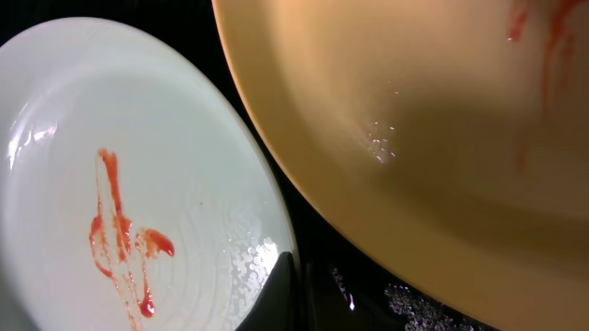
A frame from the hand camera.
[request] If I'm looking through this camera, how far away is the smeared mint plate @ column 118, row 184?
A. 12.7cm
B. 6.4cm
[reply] A
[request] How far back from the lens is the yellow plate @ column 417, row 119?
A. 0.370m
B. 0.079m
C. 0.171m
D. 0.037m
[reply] B
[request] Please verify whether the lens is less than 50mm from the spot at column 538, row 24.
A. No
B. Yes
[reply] A
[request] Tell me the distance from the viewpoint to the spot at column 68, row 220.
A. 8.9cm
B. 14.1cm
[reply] B
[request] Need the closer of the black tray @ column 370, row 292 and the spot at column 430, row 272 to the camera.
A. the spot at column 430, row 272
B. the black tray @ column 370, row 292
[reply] A
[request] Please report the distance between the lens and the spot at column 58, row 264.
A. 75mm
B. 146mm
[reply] B
